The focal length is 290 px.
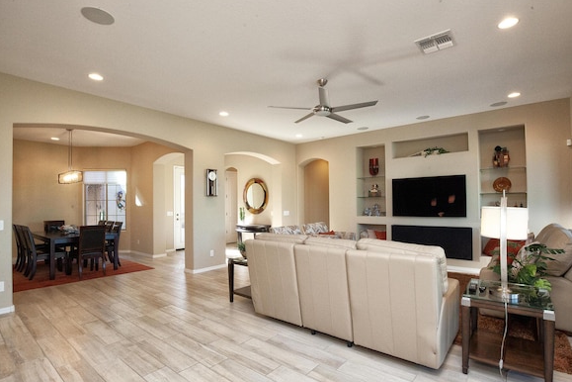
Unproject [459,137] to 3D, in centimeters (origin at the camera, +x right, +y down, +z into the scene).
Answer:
(358, -110, 595)

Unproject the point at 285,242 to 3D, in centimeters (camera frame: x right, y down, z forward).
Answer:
(0, 54, 302)

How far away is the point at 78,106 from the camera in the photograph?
4370mm

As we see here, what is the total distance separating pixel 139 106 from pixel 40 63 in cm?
156

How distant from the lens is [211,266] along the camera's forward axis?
610cm

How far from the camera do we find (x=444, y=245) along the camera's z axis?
5.63 metres

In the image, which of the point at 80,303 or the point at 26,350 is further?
the point at 80,303

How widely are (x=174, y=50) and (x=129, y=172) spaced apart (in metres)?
6.24

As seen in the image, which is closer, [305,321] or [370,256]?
[370,256]

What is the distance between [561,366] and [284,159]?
6437mm

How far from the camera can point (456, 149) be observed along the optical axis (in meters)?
5.98

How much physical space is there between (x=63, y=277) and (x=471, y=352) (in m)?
6.50

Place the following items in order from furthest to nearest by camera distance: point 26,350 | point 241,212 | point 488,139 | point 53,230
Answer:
point 241,212 → point 53,230 → point 488,139 → point 26,350

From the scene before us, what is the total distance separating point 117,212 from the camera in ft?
28.3

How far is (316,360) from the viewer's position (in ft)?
8.14

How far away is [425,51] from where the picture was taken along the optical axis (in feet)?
10.1

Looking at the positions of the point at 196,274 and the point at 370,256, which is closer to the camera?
the point at 370,256

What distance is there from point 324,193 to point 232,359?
635 centimetres

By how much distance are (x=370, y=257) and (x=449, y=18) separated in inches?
87.0

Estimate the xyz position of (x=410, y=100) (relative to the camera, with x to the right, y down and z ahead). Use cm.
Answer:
(200, -144, 467)

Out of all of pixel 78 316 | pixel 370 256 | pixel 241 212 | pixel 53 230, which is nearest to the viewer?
pixel 370 256

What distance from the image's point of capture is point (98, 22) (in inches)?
107

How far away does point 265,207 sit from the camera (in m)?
8.67
